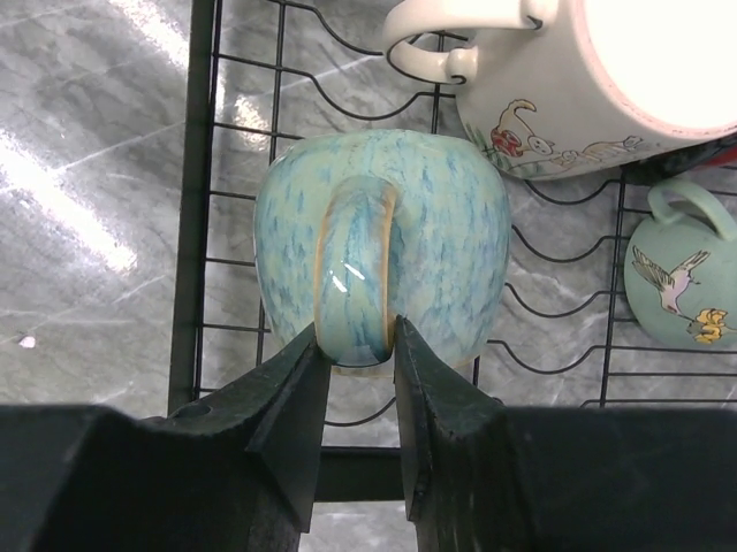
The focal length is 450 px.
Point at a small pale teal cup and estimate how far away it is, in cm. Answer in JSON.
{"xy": [380, 224], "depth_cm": 12.5}
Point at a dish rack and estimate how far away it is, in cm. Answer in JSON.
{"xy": [615, 196], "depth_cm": 29.6}
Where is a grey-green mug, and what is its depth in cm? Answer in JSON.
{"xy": [682, 250], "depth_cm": 25.3}
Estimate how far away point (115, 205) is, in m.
0.250
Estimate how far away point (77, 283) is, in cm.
24.8
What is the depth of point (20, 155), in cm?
23.9
